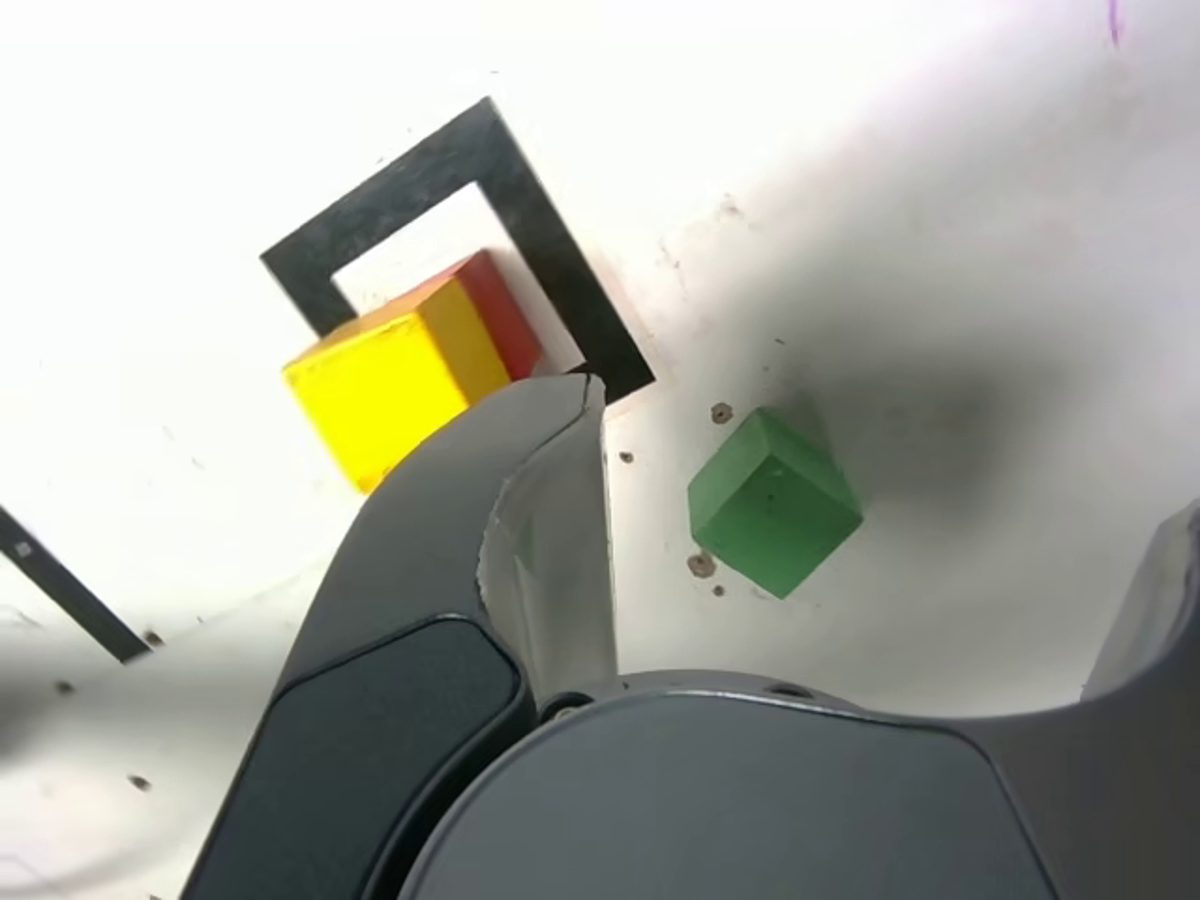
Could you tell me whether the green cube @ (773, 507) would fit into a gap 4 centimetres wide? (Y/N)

N

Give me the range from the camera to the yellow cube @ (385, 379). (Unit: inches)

about 7.0 inches

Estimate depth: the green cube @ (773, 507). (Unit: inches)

about 9.1 inches

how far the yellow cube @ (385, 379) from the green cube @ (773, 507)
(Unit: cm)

about 12.5 centimetres

